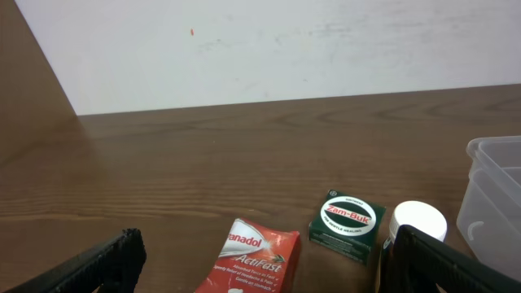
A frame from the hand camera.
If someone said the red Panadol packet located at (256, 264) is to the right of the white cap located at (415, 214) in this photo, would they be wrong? yes
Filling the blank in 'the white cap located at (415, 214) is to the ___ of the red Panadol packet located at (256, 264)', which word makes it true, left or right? right
